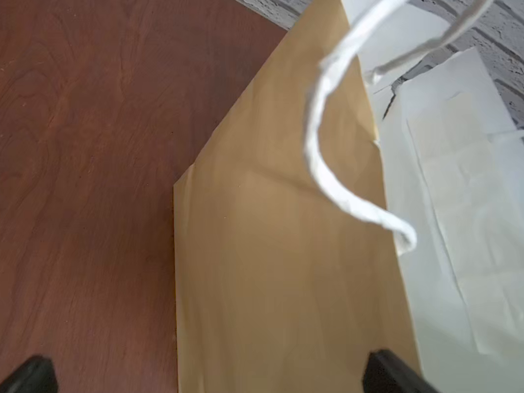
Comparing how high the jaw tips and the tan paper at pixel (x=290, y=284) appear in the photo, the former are lower.
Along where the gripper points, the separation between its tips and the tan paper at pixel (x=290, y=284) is 2.8 inches.
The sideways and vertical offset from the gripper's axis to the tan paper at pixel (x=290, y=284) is 1.6 inches right and 1.7 inches down.
